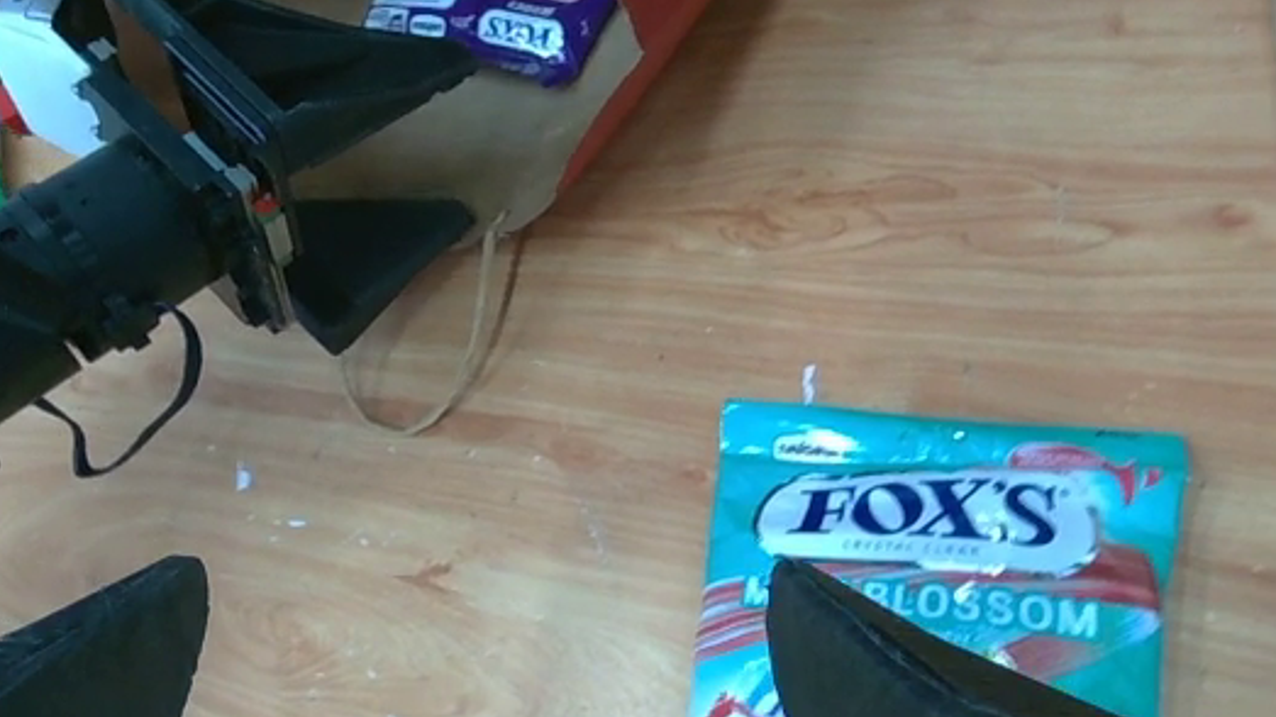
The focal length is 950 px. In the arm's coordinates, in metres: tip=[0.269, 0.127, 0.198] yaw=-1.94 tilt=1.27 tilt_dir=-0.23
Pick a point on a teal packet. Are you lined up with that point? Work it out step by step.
Teal packet: at (1021, 540)
Where the gripper would land if it went straight down: (730, 704)
Gap right in the picture ≈ 0.087 m
Gap up in the picture ≈ 0.040 m
Picture right, in the arm's axes = (cos(yaw), sin(yaw)) = (cos(-1.94), sin(-1.94)) = (-0.361, -0.933)
Picture up, in the arm's axes = (-sin(yaw), cos(yaw)) = (0.933, -0.361)
Move = gap right * picture right + gap up * picture up = 0.087 * (-0.361, -0.933) + 0.040 * (0.933, -0.361) = (0.006, -0.096) m
New position = tip + move = (0.269, 0.127) + (0.006, -0.096) = (0.275, 0.031) m
Length of the move = sqrt(0.006^2 + (-0.096)^2) = 0.096 m
Lined up (within 0.02 m)? 0.096 >= 0.02, so no
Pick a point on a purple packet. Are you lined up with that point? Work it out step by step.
Purple packet: at (533, 15)
Where the gripper would land if it went straight down: (730, 704)
Gap right in the picture ≈ -0.060 m
Gap up in the picture ≈ 0.296 m
Picture right, in the arm's axes = (cos(yaw), sin(yaw)) = (cos(-1.94), sin(-1.94)) = (-0.361, -0.933)
Picture up, in the arm's axes = (-sin(yaw), cos(yaw)) = (0.933, -0.361)
Move = gap right * picture right + gap up * picture up = -0.060 * (-0.361, -0.933) + 0.296 * (0.933, -0.361) = (0.298, -0.051) m
New position = tip + move = (0.269, 0.127) + (0.298, -0.051) = (0.567, 0.076) m
Length of the move = sqrt(0.298^2 + (-0.051)^2) = 0.302 m
Lined up (within 0.02 m)? 0.302 >= 0.02, so no
